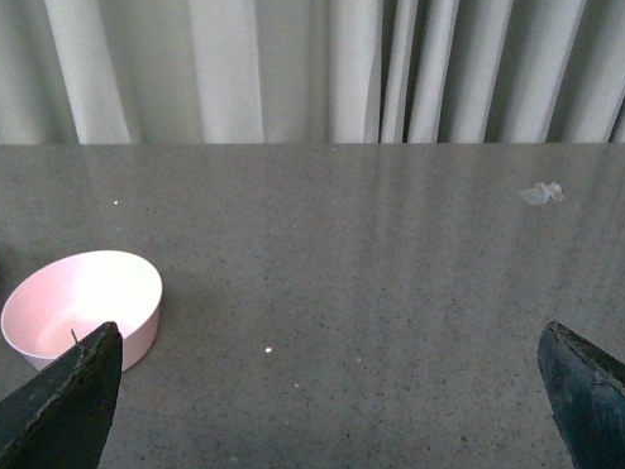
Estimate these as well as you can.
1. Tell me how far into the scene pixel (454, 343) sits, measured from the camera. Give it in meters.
0.404m
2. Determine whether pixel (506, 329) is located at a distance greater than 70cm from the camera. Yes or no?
no
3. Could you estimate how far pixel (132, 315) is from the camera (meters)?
0.412m
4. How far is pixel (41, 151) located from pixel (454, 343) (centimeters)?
61.2cm
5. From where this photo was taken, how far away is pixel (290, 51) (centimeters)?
64.7cm
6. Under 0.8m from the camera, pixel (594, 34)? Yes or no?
yes
